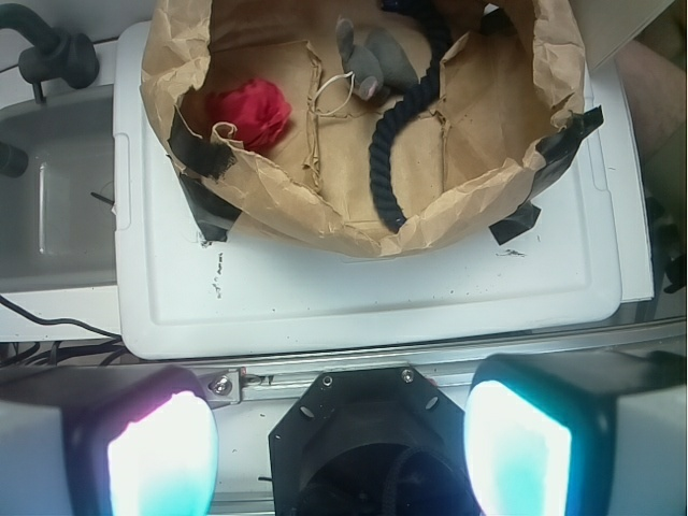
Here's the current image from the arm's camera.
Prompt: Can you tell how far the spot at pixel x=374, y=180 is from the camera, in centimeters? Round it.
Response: Approximately 27 centimeters

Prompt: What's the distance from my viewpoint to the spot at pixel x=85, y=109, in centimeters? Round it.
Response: Approximately 32 centimeters

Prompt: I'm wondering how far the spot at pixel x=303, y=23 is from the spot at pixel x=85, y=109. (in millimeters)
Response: Approximately 219 millimeters

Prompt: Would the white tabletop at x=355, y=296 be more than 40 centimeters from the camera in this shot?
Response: Nope

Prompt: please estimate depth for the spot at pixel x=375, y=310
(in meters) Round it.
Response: Approximately 0.28 meters

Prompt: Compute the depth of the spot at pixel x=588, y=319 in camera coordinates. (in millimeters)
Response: Approximately 277 millimeters

